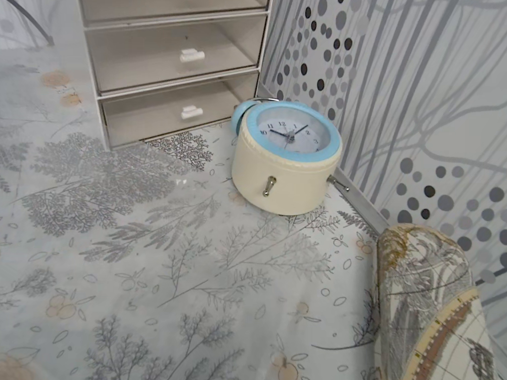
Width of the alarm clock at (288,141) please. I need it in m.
0.081

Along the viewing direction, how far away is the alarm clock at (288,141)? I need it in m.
0.267

